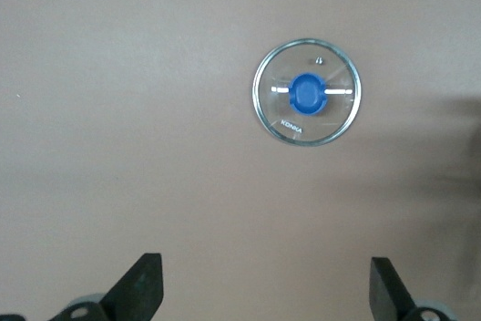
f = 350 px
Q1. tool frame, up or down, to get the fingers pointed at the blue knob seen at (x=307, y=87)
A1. Up

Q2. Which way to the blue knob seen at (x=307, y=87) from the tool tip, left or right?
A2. Right

